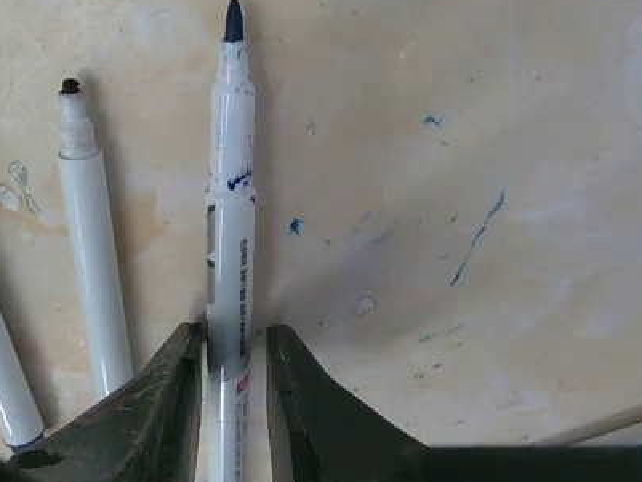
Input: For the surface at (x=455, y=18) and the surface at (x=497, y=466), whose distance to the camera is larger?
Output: It's the surface at (x=455, y=18).
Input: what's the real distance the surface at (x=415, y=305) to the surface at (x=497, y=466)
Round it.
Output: It comes to 4in.
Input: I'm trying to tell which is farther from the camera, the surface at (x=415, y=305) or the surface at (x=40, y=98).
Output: The farther one is the surface at (x=415, y=305).
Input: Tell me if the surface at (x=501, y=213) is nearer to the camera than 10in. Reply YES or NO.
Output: YES
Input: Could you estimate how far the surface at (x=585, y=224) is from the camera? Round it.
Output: That's 5in.
